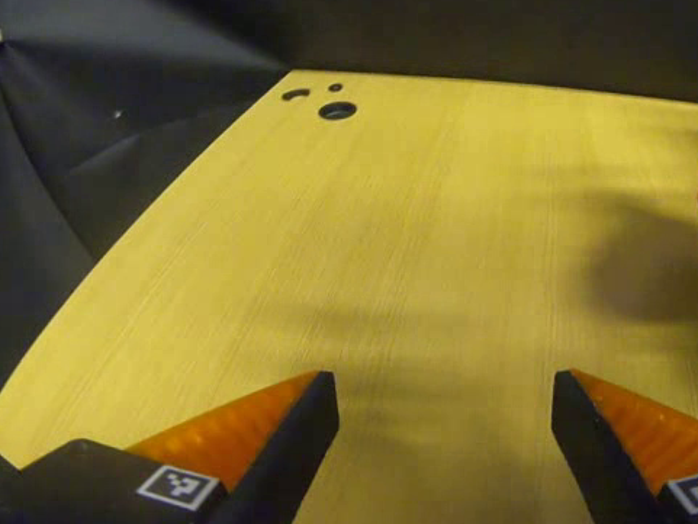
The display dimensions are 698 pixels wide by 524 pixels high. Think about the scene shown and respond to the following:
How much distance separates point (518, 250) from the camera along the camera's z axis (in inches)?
15.87

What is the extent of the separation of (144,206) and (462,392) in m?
0.671

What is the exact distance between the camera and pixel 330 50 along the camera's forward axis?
2.010 ft

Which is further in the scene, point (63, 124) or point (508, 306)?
point (63, 124)

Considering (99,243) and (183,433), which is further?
(99,243)

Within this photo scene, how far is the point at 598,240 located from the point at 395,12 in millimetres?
418

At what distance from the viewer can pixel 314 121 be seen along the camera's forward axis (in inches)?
23.86

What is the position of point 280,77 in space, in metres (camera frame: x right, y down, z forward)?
(-0.121, -0.330, 0.693)

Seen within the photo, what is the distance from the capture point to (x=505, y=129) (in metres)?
0.538

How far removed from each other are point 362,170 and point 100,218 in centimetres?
51.2

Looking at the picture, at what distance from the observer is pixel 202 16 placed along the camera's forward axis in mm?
587

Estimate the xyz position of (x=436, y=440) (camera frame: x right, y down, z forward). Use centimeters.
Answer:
(5.2, 14.1, 29.4)

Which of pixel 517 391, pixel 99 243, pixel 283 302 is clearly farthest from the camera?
pixel 99 243

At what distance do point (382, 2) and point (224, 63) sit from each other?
0.908 ft

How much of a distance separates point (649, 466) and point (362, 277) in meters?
0.327

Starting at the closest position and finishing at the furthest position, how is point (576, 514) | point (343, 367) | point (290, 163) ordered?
point (576, 514) → point (343, 367) → point (290, 163)

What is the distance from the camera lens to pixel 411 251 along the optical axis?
42.0cm

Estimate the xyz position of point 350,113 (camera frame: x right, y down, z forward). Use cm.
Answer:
(-0.2, -22.9, 61.0)

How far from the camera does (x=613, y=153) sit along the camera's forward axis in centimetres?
47.9

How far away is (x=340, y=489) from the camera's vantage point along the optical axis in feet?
0.911

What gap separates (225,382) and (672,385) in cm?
33.8

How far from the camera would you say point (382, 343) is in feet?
1.170

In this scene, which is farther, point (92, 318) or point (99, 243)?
point (99, 243)
